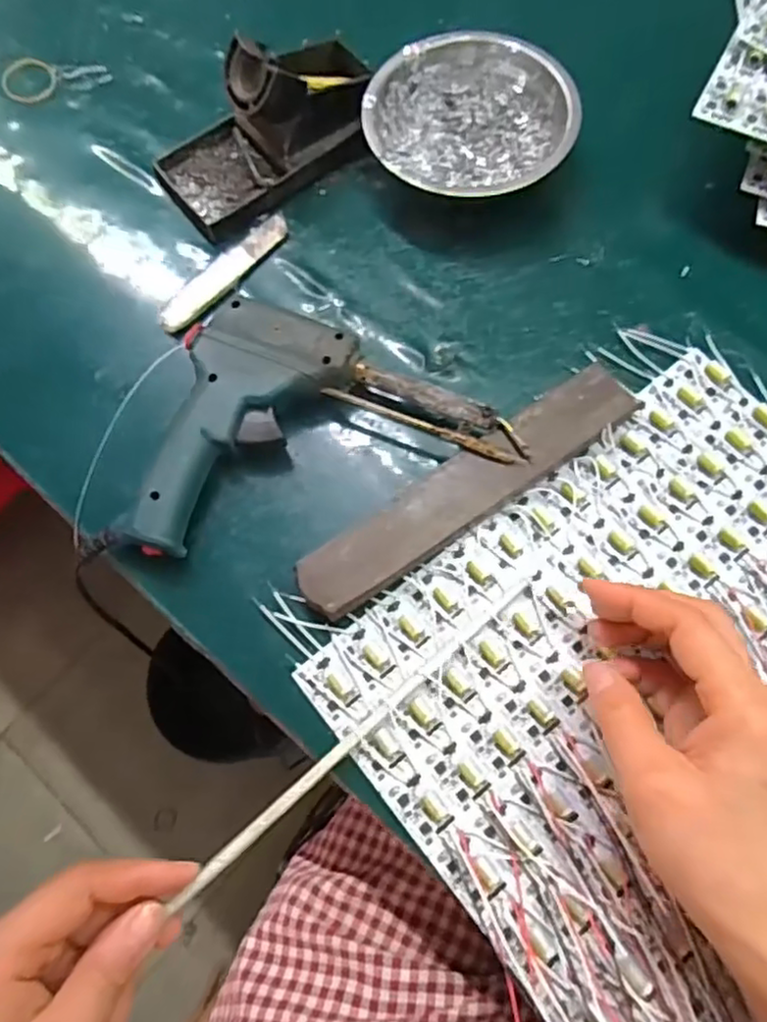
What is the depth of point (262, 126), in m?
0.382
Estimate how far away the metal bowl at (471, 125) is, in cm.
42.1
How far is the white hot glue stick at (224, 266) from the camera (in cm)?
40.4
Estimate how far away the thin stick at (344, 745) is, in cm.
31.2
